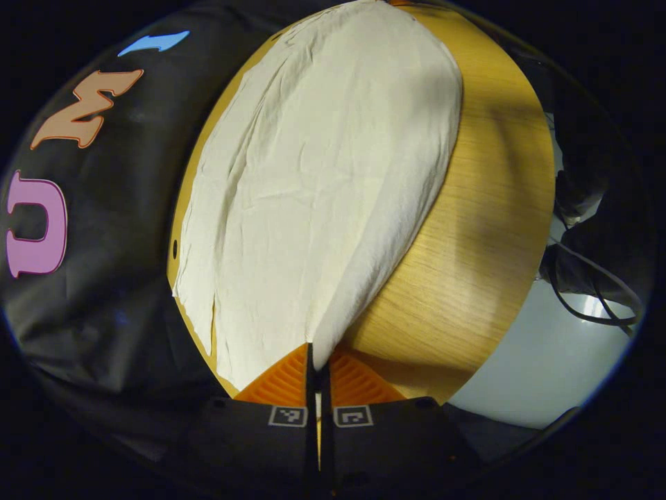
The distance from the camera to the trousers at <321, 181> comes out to 14 cm.
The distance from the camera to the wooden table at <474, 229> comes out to 8 cm.
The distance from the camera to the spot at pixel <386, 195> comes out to 10 cm.
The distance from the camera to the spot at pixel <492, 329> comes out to 7 cm.
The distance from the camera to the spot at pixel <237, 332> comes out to 20 cm.
